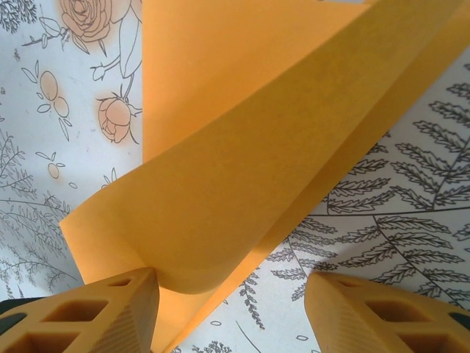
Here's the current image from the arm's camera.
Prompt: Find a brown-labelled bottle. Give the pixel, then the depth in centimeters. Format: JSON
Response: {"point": null, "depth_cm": null}

